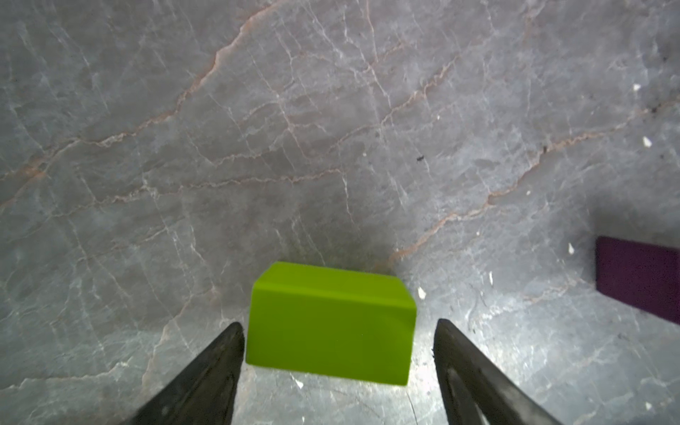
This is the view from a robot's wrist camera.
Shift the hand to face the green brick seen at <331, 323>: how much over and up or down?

3 mm left; 18 mm up

